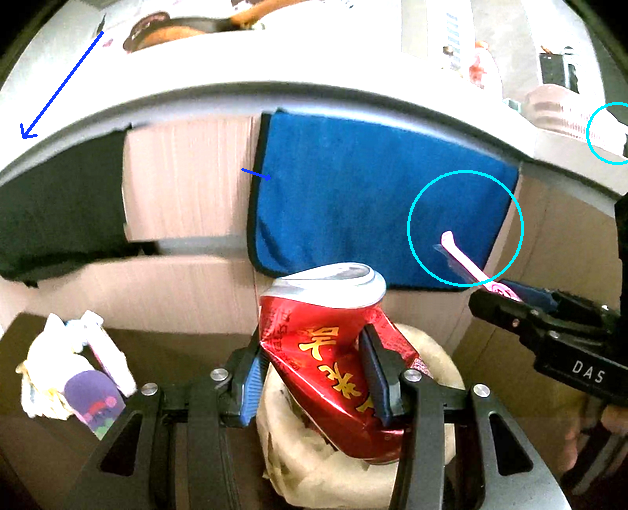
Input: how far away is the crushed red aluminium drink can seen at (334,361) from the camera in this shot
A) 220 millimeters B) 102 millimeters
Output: B
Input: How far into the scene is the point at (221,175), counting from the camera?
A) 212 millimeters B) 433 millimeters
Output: A
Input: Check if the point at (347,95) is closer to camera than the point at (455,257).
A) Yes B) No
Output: B
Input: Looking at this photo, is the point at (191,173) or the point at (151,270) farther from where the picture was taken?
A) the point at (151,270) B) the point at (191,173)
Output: A
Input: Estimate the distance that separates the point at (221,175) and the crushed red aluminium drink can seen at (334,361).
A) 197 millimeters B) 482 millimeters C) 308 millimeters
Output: A
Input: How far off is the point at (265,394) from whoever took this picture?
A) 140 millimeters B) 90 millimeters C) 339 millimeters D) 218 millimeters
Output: D
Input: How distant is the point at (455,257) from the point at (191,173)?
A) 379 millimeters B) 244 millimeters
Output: B
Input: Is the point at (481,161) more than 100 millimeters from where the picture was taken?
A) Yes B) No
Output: A
